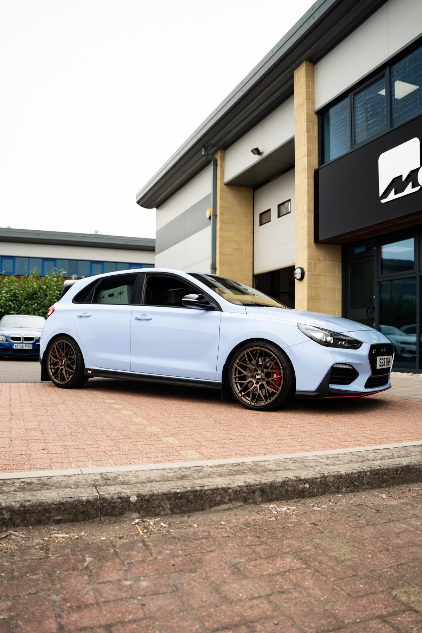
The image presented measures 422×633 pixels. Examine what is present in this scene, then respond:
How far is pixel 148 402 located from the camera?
6.32 meters

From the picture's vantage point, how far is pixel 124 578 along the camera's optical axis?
6.91 feet

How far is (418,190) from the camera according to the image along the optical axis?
387 inches

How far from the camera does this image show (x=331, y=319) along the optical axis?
245 inches

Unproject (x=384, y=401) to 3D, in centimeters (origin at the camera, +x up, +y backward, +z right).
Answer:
(-109, -694, 223)

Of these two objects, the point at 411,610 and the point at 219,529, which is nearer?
the point at 411,610

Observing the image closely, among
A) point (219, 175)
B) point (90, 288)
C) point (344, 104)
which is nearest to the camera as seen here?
point (90, 288)

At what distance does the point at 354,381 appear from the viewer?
5.69 m

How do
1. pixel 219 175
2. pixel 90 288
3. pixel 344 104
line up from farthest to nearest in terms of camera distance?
pixel 219 175, pixel 344 104, pixel 90 288

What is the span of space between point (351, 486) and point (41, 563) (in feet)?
6.15

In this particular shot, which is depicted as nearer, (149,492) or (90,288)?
(149,492)

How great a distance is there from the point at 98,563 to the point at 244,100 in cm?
1555

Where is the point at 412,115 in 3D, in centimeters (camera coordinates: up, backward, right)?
(387, -1038, 387)

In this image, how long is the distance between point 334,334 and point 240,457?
2531 millimetres

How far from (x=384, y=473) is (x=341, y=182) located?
9.86m

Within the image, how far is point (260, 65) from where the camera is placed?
14.5m

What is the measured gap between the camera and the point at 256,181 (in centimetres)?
1898

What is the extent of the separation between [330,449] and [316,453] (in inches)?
10.2

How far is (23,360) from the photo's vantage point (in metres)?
15.4

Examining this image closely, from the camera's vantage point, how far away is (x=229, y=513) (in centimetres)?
285

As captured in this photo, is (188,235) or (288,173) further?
(188,235)

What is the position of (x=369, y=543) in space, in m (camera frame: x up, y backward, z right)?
(-1.05, -2.49, 0.73)

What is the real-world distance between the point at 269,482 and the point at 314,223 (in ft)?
35.8
